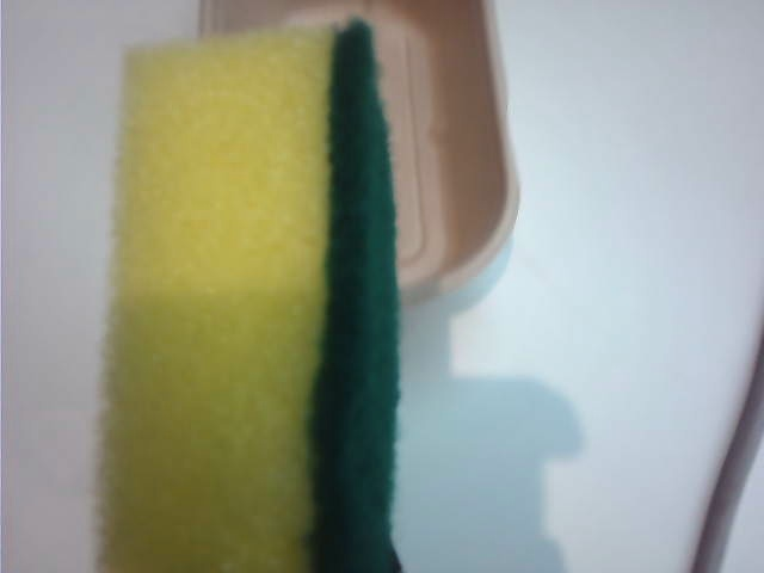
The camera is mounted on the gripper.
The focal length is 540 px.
Looking through the camera, the box located at (460, 168) is about 0.234 m away.
In this image, the box located at (460, 168) sits on the gripper's right.
